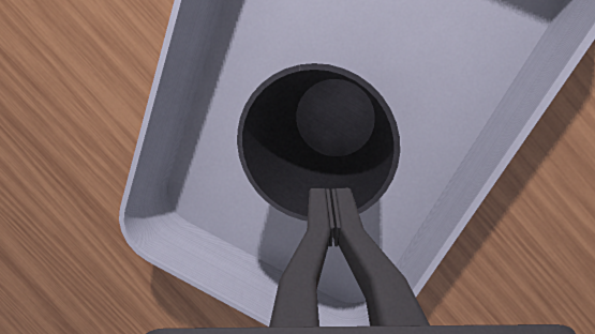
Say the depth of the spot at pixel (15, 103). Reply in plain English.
It's 0.342 m away.
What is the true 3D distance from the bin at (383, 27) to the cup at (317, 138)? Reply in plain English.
I'd say 0.085 m.
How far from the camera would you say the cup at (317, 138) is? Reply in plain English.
Close to 0.281 m.
